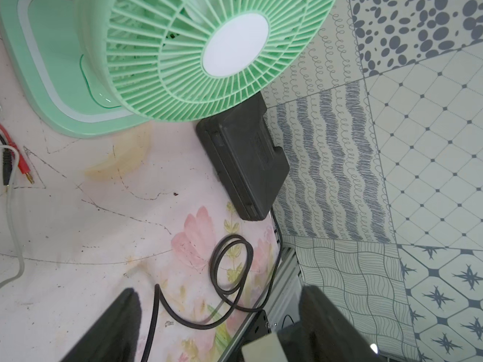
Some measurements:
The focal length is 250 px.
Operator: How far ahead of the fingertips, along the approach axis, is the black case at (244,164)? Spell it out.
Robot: thirty-seven centimetres
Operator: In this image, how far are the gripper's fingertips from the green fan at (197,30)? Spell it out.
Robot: sixteen centimetres
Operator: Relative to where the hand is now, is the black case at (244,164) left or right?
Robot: right
